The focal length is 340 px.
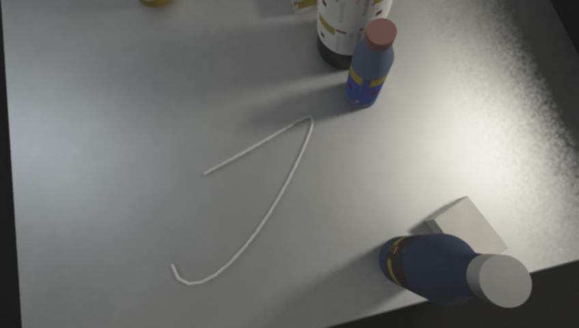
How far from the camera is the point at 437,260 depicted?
0.265 m

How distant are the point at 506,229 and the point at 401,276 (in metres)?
0.194

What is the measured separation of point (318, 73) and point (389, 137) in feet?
0.451

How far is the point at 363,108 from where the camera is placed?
474 millimetres

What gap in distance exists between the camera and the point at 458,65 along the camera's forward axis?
0.480m

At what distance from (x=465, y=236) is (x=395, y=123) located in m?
0.168

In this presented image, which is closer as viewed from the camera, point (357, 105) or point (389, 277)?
point (389, 277)

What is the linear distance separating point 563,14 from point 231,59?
61.1 cm

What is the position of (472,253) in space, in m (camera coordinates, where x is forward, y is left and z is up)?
(0.238, -0.129, -0.063)

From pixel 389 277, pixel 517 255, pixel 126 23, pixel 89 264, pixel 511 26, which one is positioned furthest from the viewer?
pixel 126 23

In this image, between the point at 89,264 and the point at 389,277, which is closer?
the point at 389,277

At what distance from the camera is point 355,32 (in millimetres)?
402

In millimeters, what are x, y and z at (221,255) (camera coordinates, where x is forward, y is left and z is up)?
(441, 89, -120)

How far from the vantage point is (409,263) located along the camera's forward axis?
11.65 inches

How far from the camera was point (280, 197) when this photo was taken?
0.451 metres

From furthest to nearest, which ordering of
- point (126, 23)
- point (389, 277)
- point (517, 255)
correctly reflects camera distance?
1. point (126, 23)
2. point (517, 255)
3. point (389, 277)

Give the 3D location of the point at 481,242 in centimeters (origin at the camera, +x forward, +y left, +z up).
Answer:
(39.7, -22.5, -9.3)

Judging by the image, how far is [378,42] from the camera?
0.335 m

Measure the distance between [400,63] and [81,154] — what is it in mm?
477

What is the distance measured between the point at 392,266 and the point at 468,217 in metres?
0.123

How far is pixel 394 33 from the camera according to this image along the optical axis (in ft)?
1.101

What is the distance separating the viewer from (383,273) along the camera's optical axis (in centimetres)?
42.3
